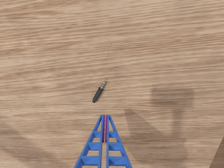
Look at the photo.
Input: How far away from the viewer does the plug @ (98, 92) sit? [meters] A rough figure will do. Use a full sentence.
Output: The z-distance from the camera to the plug @ (98, 92) is 0.21 m.
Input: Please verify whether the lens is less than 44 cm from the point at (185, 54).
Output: Yes.
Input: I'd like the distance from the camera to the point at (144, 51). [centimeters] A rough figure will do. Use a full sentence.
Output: In this image, the depth of the point at (144, 51) is roughly 19 cm.
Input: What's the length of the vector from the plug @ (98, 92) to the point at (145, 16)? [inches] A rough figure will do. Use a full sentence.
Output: The segment joining the plug @ (98, 92) and the point at (145, 16) has a length of 5 in.
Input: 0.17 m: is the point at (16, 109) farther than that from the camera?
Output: Yes.
